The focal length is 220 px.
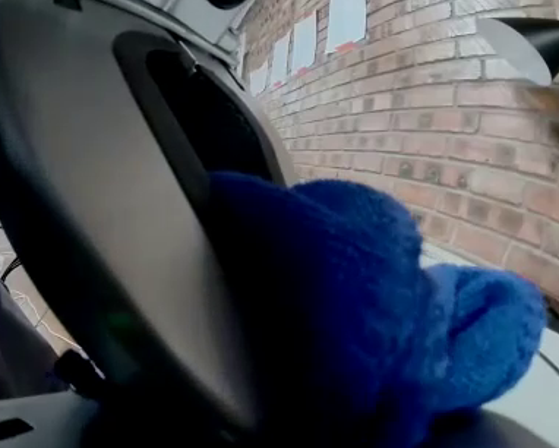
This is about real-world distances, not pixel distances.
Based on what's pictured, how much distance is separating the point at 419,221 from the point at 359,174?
0.252 metres

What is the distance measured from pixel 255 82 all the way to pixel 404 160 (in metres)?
1.361

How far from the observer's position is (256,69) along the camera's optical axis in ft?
4.772

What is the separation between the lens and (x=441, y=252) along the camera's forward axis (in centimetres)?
42.3

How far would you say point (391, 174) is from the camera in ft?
1.918

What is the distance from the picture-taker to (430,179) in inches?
19.03

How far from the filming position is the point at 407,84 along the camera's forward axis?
0.515 m

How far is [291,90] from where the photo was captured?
1.046m

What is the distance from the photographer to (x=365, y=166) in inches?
26.32

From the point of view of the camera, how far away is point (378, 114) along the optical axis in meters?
0.612

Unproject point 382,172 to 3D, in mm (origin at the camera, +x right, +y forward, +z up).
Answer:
(295, 611, 152)

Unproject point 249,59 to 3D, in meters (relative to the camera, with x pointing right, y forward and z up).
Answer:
(-0.214, 1.600, 1.345)

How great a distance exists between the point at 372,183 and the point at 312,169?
32.4 cm

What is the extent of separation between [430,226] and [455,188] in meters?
0.104

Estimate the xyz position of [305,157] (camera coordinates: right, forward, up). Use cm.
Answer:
(11.4, 96.4, 29.3)

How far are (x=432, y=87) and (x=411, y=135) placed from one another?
0.435 feet

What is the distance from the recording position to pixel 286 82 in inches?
43.16
